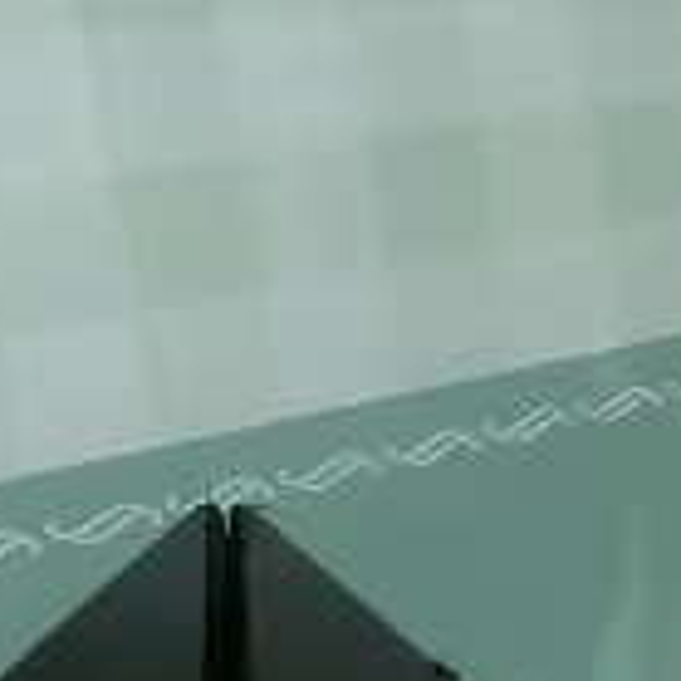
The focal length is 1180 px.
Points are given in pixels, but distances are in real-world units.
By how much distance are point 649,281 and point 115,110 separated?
18.3cm

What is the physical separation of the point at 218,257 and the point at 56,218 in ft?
0.15

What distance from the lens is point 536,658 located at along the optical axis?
38.3 centimetres

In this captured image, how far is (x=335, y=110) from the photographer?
0.34 meters

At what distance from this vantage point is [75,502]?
320 mm

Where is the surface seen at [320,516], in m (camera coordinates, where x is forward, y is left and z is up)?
(0.350, 0.006, -0.052)

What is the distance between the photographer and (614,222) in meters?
0.39

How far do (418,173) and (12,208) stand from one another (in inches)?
4.79

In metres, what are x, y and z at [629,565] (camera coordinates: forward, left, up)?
(0.396, -0.095, -0.074)

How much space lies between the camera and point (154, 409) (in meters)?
0.33

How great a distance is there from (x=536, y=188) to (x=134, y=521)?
161 millimetres

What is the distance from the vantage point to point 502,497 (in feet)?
1.23

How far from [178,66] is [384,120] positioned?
0.06 metres

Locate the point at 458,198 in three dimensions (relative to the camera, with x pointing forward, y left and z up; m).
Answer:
(0.363, -0.035, 0.043)

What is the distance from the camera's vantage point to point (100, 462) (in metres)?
0.32

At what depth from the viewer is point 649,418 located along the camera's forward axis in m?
0.40

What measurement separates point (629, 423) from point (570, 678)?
8.5cm

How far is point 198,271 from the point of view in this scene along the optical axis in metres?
0.33
